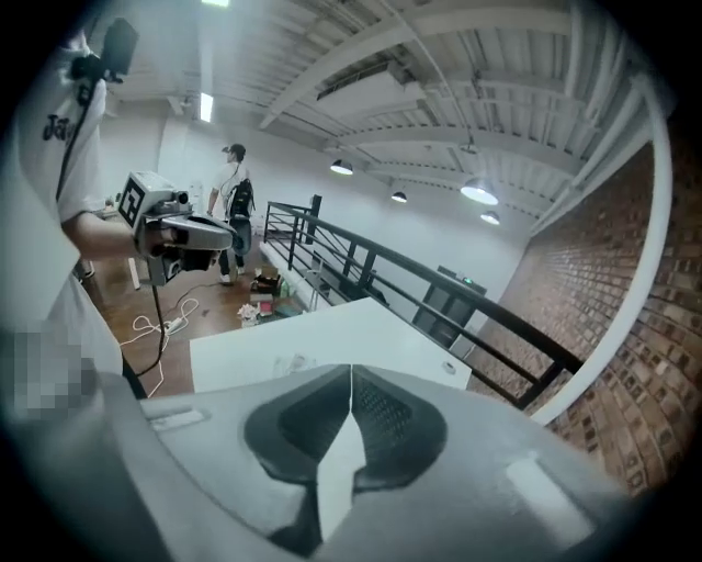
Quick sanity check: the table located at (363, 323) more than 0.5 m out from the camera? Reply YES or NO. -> YES
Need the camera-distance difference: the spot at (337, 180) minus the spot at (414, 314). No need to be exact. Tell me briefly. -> Just about -1.6 m.
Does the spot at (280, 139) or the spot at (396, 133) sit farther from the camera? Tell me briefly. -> The spot at (280, 139).
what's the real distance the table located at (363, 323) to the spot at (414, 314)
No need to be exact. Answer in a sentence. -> The distance is about 6.3 m.
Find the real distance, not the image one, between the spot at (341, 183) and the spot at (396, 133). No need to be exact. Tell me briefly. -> Best guess: 2.9 m.
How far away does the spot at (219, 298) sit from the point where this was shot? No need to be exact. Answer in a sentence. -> Its depth is about 1.6 m.
